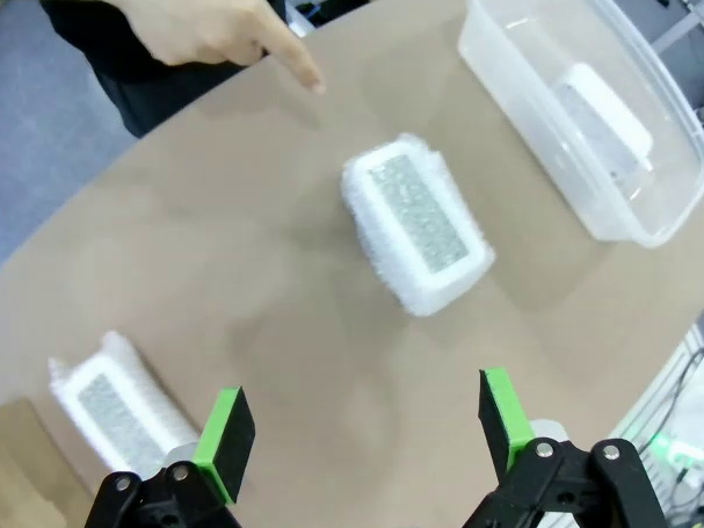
How long would a straight line from the spot at pixel (524, 276) to the spot at pixel (640, 188) be?
A) 11.4 cm
B) 22.2 cm
B
How long would a straight line from the spot at pixel (379, 429) to the spot at pixel (5, 215) be?
A) 262.8 cm
B) 99.8 cm
C) 61.5 cm
D) 162.0 cm
D
How long would a straight line from the spot at pixel (164, 236) to the spot at pixel (143, 105) be?
A) 69.5 cm
B) 31.3 cm
C) 103.5 cm
D) 46.6 cm
B
Let me know the depth of the spot at pixel (524, 276).
A) 42.6 cm
B) 10.8 cm
C) 21.5 cm
A
Find the depth of the spot at pixel (5, 215).
A) 65.1 cm
B) 121.1 cm
C) 225.5 cm
B
between the spot at pixel (143, 105) and the spot at pixel (640, 188) which is further from camera
A) the spot at pixel (143, 105)
B) the spot at pixel (640, 188)
A
Estimate the distance between the camera and the spot at pixel (352, 266).
A) 179.4 cm
B) 85.4 cm
C) 40.6 cm
C
